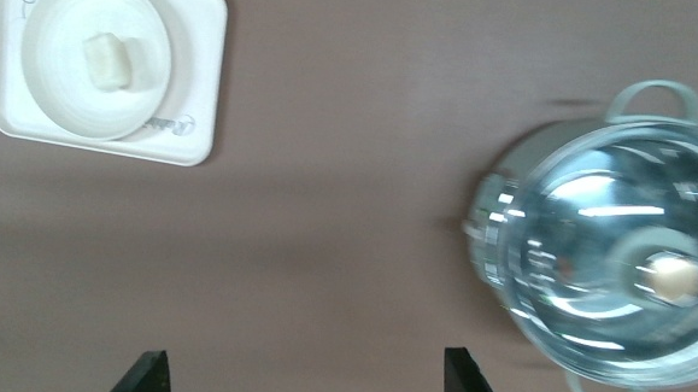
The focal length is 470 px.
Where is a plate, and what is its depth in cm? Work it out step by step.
Pixel: (92, 5)
Endpoints: (22, 56), (170, 56)
Size in pixels = 170 - 22 = 148 px
Real size ~ 18.7 cm
Distance = focal length * real size / size in pixels = 470 * 18.7 / 148 = 59.4 cm
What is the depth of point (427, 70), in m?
0.535
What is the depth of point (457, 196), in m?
0.550
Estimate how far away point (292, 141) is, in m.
0.568
